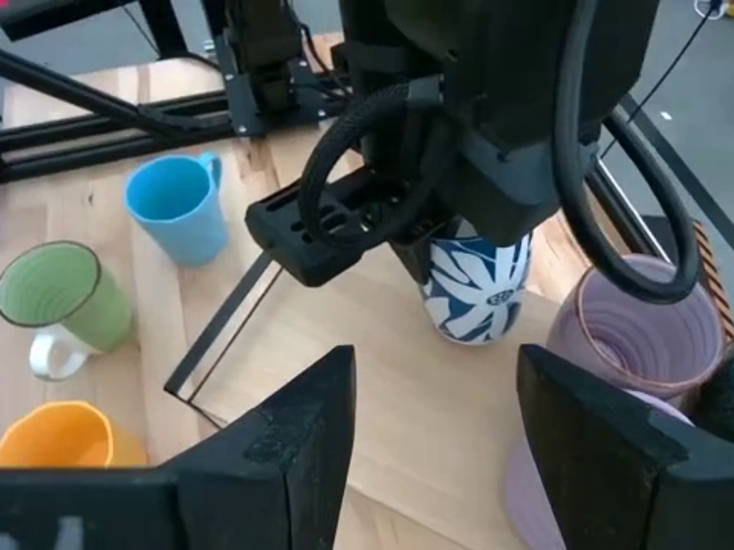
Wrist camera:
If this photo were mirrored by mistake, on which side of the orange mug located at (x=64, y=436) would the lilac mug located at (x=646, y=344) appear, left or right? left
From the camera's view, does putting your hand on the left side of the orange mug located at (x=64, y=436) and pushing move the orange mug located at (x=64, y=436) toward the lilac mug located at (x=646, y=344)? yes
